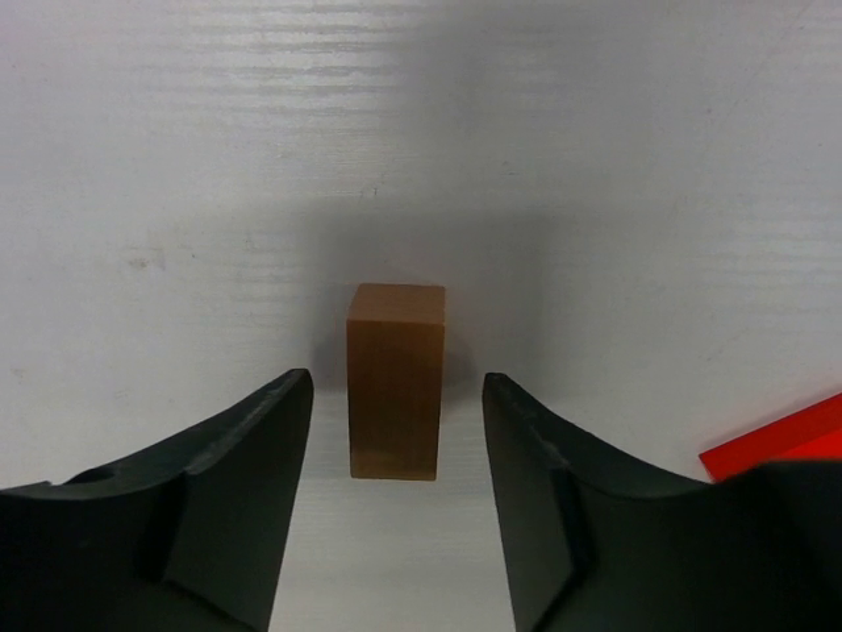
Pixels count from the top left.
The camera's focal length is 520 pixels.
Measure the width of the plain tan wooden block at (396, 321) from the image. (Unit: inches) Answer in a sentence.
To fit around the plain tan wooden block at (396, 321), the fingers should spread 0.9 inches.

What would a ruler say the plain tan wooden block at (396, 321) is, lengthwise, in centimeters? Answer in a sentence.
A ruler laid along the plain tan wooden block at (396, 321) would read about 5.4 centimeters.

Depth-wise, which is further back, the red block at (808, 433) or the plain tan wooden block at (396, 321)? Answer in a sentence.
Of the red block at (808, 433) and the plain tan wooden block at (396, 321), the more distant from the viewpoint is the red block.

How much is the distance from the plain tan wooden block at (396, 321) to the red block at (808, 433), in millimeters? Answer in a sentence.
The Euclidean distance from the plain tan wooden block at (396, 321) to the red block at (808, 433) measures 129 millimeters.

